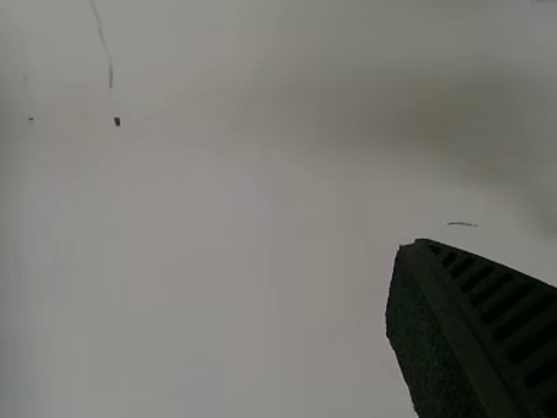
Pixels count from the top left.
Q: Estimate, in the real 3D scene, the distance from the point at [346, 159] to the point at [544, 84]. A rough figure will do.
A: 7 in
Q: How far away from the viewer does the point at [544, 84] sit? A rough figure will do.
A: 19 in
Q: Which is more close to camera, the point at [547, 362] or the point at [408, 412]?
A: the point at [547, 362]
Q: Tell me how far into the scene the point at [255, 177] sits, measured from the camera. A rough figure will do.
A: 16 in
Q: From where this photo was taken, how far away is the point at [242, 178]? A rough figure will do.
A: 15 in
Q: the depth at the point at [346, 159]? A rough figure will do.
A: 16 in
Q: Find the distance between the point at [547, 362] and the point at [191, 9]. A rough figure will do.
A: 15 in
